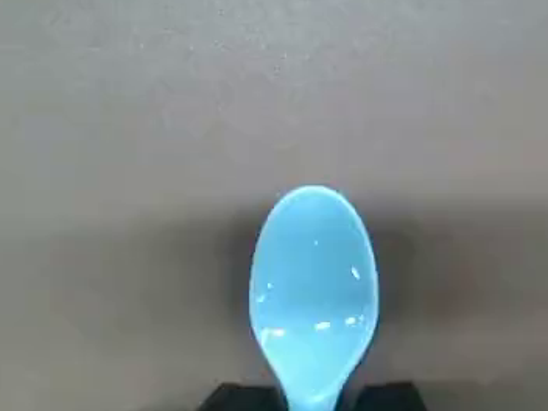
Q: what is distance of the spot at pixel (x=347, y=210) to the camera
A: 5.8 inches
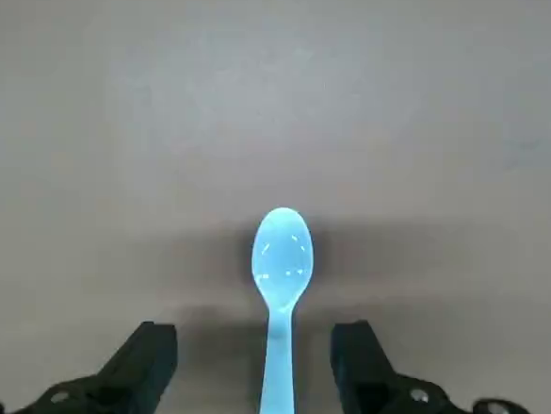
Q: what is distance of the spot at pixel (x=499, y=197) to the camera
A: 7.5 inches
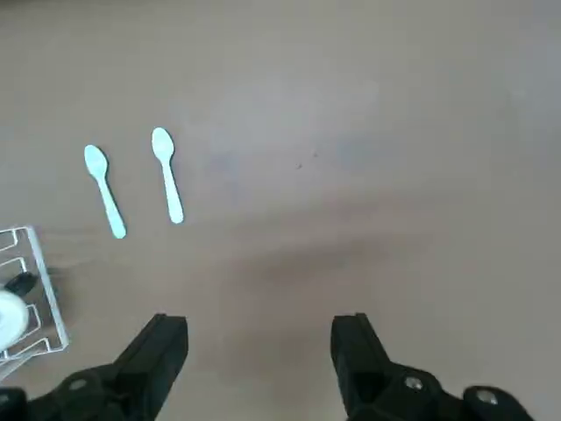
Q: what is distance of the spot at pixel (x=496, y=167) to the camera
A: 21.8 inches
